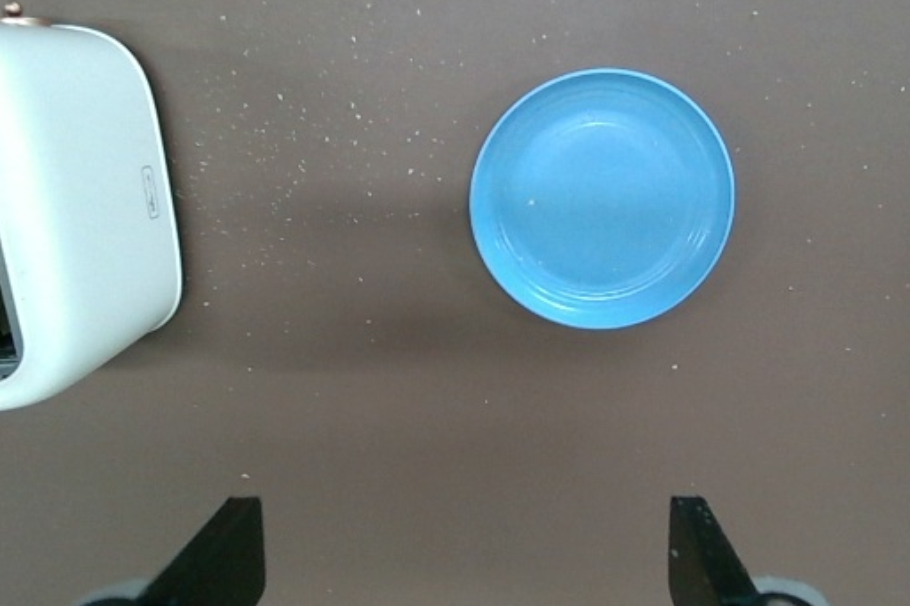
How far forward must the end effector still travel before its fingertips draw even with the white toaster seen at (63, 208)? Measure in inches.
approximately 9.1 inches
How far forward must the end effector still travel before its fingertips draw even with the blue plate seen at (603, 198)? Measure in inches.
approximately 14.7 inches
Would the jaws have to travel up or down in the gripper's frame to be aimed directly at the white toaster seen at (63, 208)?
up
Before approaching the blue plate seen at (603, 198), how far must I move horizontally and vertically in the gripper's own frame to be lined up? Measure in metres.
0.079 metres right; 0.070 metres up
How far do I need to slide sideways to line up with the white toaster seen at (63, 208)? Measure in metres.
0.247 metres left
